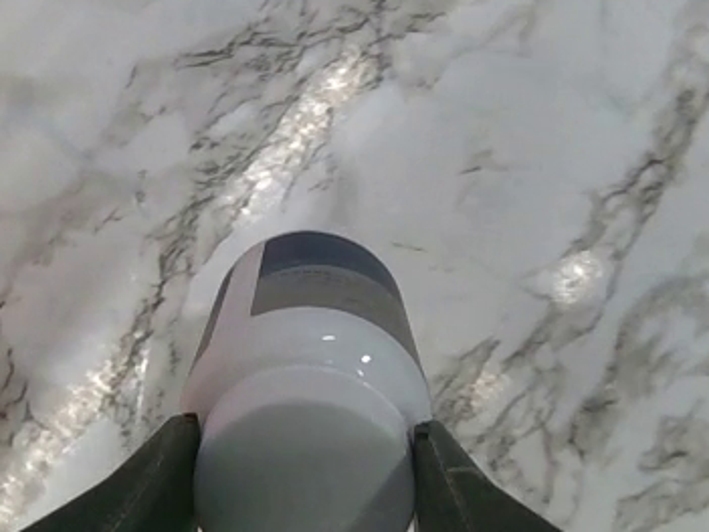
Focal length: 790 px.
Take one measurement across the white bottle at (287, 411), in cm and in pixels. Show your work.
True size ≈ 4.2 cm
Edges: (201, 423), (427, 393)
Size in the image = √((427 - 201)² + (423 - 393)²) = 228 px
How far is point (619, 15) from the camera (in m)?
0.300
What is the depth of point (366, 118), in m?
0.291
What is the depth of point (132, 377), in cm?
28.8
